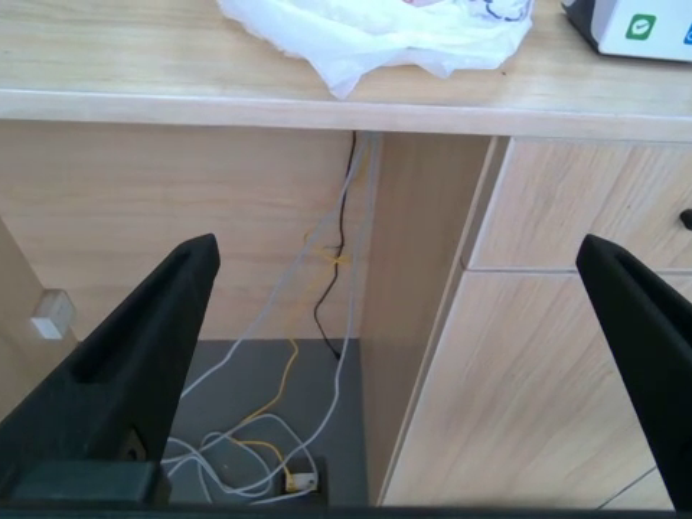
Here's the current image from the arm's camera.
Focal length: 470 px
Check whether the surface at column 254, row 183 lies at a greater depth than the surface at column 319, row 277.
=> no
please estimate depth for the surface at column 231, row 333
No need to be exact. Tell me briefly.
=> Roughly 126 centimeters.
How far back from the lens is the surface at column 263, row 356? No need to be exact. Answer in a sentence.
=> I'd estimate 121 centimeters.
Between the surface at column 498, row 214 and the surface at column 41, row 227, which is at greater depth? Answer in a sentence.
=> The surface at column 41, row 227 is the more distant one.
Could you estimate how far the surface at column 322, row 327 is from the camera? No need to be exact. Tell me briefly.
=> 123 centimeters.
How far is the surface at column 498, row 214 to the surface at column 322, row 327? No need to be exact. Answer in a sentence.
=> It's about 90 centimeters.
